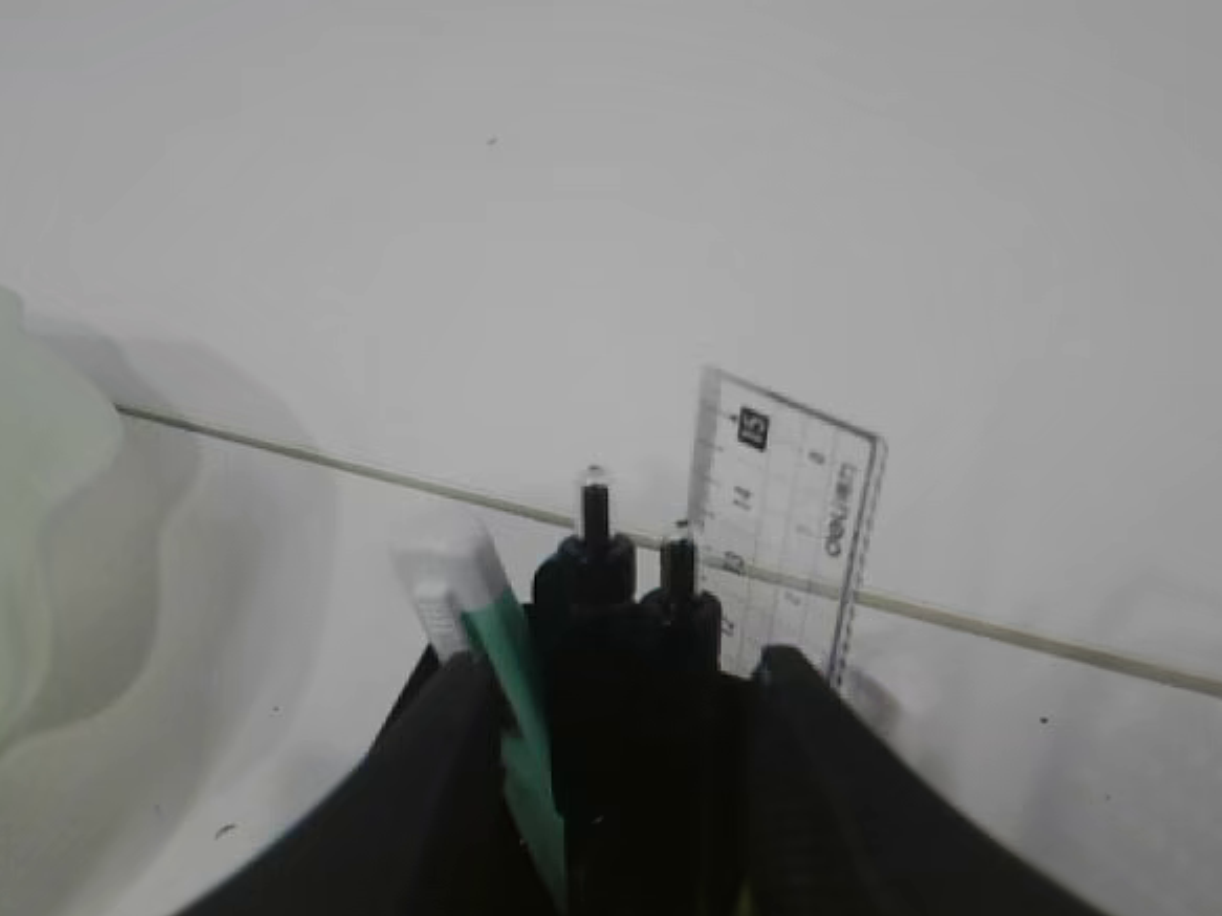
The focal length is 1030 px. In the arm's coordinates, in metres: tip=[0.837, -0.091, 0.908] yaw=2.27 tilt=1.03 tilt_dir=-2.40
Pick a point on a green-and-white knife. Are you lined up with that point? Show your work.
Green-and-white knife: pixel (474, 617)
Spot straight below the gripper: (626, 774)
Offset right in the image: about -0.021 m
Offset up in the image: about 0.019 m
Image right, in the arm's axes = (cos(yaw), sin(yaw)) = (cos(2.27), sin(2.27)) = (-0.644, 0.765)
Image up, in the arm's axes = (-sin(yaw), cos(yaw)) = (-0.765, -0.644)
Move = offset right * image right + offset up * image up = -0.021 * (-0.644, 0.765) + 0.019 * (-0.765, -0.644) = (-0.001, -0.028) m
New position = tip + move = (0.837, -0.091) + (-0.001, -0.028) = (0.836, -0.119) m
Distance to move = sqrt((-0.001)^2 + (-0.028)^2) = 0.028 m
Lined up (within 0.02 m)? 0.028 >= 0.02, so no
